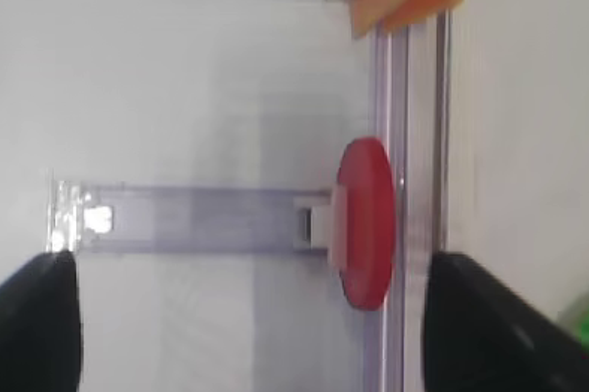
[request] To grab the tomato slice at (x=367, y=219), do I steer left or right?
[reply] right
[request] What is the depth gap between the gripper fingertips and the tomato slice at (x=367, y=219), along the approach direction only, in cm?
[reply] 17.7 cm
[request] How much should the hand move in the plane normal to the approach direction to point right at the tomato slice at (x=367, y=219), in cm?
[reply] 5.2 cm right, then 9.0 cm down
